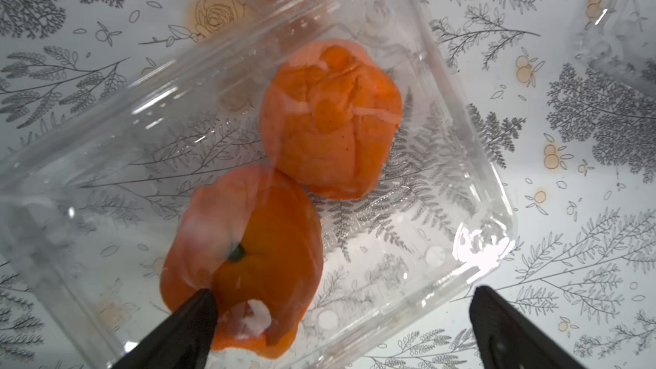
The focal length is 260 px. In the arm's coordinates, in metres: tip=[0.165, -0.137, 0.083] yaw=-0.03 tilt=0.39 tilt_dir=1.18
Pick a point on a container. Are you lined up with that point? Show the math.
Container: at (83, 207)
Spot straight below the gripper: (324, 222)
Offset right in the picture ≈ -0.138 m
Offset up in the picture ≈ 0.015 m
Picture right, in the arm's axes = (cos(yaw), sin(yaw)) = (cos(-0.03), sin(-0.03)) = (1.000, -0.030)
Picture up, in the arm's axes = (-sin(yaw), cos(yaw)) = (0.030, 1.000)
Move = offset right × picture right + offset up × picture up = -0.138 × (1.000, -0.030) + 0.015 × (0.030, 1.000) = (-0.138, 0.019) m
New position = tip + move = (0.165, -0.137) + (-0.138, 0.019) = (0.027, -0.118) m
Length of the move = √((-0.138)² + 0.019²) = 0.139 m
Lined up (within 0.02 m)? 0.139 ≥ 0.02, so no
